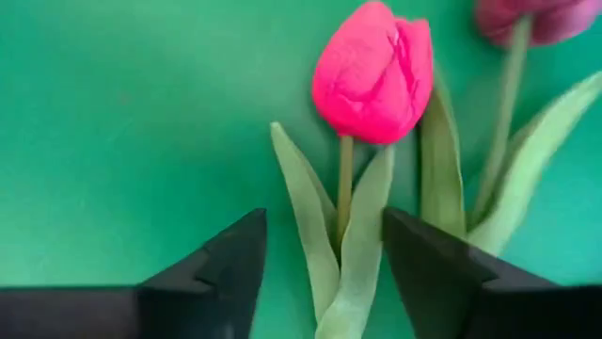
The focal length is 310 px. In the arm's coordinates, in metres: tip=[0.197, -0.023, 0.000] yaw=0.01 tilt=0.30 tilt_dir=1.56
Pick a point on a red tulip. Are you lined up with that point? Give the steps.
Red tulip: at (373, 70)
Where the gripper would land: (329, 218)
Gap right in the image ≈ 0.011 m
Gap up in the image ≈ 0.049 m
Image right, in the arm's axes = (cos(yaw), sin(yaw)) = (cos(0.01), sin(0.01)) = (1.000, 0.010)
Image up, in the arm's axes = (-sin(yaw), cos(yaw)) = (-0.010, 1.000)
Move = gap right × image right + gap up × image up = 0.011 × (1.000, 0.010) + 0.049 × (-0.010, 1.000) = (0.011, 0.049) m
Target = tip + move = (0.197, -0.023) + (0.011, 0.049) = (0.208, 0.026) m
Length of the move = √(0.011² + 0.049²) = 0.050 m
Lined up (within 0.02 m)? 0.050 ≥ 0.02, so no
